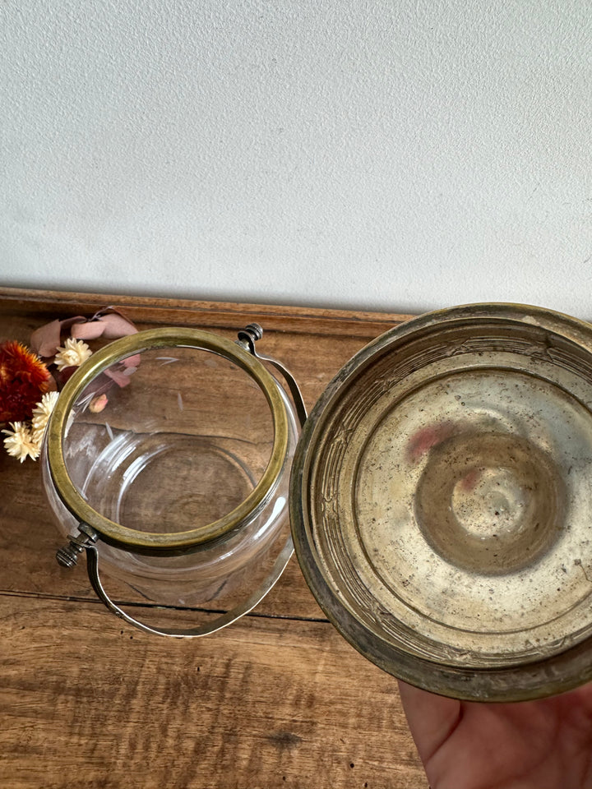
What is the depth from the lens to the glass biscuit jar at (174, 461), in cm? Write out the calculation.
Edges: (174, 327), (174, 638)
Physical size across the view ≈ 21.4 cm
Apparent size = 638 - 327 = 311 px
Focal length ≈ 630 px
Distance = focal length · physical size / apparent size = 630 · 21.4 / 311 = 43.4 cm
